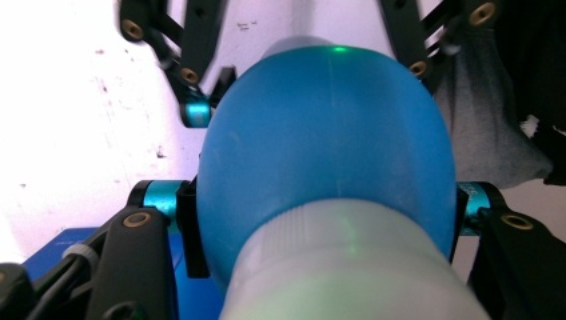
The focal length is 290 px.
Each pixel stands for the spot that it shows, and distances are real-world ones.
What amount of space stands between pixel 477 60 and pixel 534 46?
70mm

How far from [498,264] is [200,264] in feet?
0.287

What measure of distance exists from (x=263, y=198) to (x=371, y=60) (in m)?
0.049

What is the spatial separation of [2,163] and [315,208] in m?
0.370

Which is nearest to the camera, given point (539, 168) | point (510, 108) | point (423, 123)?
point (423, 123)

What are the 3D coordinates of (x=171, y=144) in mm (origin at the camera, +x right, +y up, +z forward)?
(-109, 15, 282)

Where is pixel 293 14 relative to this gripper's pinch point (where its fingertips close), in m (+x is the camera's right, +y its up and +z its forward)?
(-0.002, 0.127, 0.121)

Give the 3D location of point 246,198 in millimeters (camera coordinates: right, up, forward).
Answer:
(-10, -10, 78)

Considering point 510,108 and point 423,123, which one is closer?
point 423,123

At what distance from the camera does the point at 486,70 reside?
375 millimetres

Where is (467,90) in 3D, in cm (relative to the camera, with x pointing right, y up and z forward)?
(24.8, 9.5, 38.7)

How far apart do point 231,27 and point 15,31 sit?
0.602ft

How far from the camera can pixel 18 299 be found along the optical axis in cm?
6.3

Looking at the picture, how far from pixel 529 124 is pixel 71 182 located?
0.537 meters

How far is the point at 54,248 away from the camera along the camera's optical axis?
290 mm

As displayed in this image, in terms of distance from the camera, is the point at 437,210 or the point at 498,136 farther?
the point at 498,136

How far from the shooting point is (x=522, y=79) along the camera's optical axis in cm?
33.7

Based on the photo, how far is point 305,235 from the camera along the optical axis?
62mm

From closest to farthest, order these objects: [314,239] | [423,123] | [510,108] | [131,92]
[314,239], [423,123], [131,92], [510,108]

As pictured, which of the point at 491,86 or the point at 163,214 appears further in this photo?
the point at 491,86

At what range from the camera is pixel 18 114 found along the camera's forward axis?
0.895 feet

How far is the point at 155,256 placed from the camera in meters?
0.070

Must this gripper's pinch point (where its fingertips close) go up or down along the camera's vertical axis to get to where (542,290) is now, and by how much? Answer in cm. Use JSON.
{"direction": "down", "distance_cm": 2.1}

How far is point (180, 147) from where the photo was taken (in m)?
0.283

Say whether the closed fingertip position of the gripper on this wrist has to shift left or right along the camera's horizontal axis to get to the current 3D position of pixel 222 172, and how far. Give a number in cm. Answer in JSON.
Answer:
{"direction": "left", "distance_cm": 2.7}

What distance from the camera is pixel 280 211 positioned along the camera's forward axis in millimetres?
74

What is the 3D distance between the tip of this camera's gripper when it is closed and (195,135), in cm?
19.1
